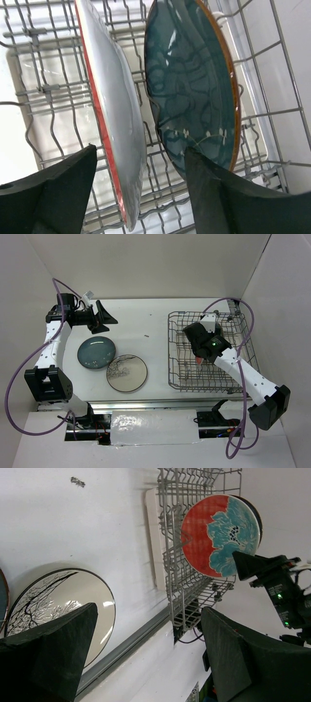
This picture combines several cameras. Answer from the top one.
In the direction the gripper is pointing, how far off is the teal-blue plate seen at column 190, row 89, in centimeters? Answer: 8.7 centimeters
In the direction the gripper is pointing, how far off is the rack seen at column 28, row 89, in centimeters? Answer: 14.3 centimeters
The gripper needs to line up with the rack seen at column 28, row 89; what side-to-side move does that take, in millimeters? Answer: left by 165 millimeters
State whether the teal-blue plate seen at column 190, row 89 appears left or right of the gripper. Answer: right
